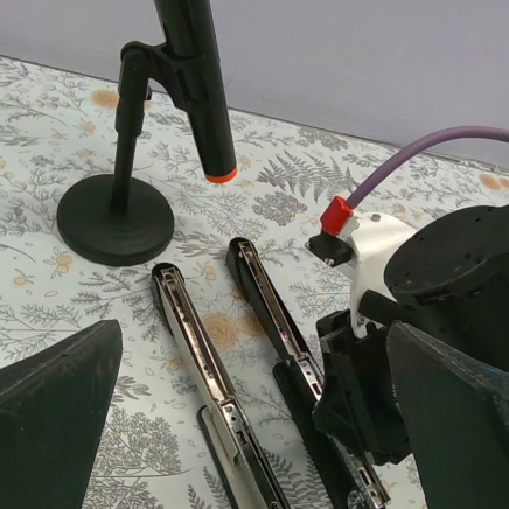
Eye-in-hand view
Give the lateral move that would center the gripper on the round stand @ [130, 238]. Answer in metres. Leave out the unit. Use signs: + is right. -0.125
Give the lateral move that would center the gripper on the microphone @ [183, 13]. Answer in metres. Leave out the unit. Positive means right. -0.051
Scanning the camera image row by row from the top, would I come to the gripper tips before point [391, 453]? yes
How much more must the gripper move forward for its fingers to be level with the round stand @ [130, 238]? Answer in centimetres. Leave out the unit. 22.9
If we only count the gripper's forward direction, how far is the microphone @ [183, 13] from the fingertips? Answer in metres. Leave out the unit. 0.248
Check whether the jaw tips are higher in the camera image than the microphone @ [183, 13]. no
